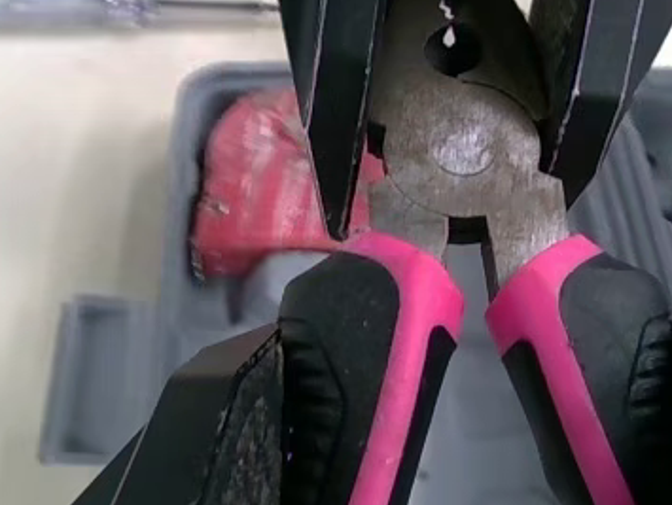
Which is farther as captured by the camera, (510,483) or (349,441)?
(510,483)

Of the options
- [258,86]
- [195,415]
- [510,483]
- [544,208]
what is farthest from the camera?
[258,86]

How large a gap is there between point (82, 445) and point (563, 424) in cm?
12.5

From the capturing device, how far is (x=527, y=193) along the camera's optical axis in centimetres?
9.5

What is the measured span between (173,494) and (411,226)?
46 mm

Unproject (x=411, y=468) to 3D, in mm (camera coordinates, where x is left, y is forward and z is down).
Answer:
(-8, 79, 23)

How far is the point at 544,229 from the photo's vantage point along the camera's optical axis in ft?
0.30

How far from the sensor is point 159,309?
19.0cm

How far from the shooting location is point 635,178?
0.21 m

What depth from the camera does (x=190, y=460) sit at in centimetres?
6.7

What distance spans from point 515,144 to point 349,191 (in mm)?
24

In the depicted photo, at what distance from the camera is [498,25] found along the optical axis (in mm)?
105

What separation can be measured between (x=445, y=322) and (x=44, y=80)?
0.20 meters

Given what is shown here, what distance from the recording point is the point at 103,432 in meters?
0.17

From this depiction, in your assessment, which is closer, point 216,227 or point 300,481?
point 300,481

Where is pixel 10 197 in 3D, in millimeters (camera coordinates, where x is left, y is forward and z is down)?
(93, 222, -16)

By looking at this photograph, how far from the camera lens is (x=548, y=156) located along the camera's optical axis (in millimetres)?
101

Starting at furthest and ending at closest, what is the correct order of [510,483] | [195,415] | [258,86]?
[258,86]
[510,483]
[195,415]

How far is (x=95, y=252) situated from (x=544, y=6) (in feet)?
0.49

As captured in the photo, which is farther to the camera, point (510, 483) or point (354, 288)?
point (510, 483)

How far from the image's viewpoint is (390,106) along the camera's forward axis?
0.337ft

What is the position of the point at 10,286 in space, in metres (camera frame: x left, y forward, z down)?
(0.087, 0.206, 0.009)

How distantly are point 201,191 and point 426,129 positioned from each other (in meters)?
0.12
